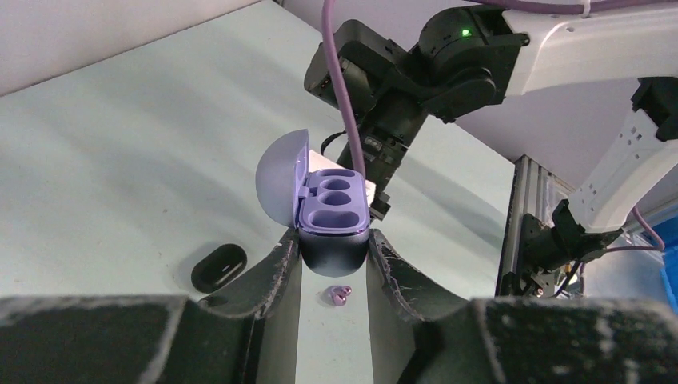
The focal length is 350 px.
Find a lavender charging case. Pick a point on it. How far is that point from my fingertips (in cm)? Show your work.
Where the fingertips would meet: pixel (337, 236), depth ≈ 14.9 cm
Lavender charging case: pixel (314, 202), depth ≈ 13.2 cm
Ahead = object depth - fingertip depth = 13.2 - 14.9 = -1.7 cm
Right of the fingertips ≈ -0.9 cm
Down from the fingertips ≈ -1.5 cm
Total distance = √(ahead² + right² + down²) = √((-1.7)² + (-0.9)² + (-1.5)²) = 2.4 cm
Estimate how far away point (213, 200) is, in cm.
45.1
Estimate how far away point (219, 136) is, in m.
0.52
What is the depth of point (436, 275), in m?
0.52
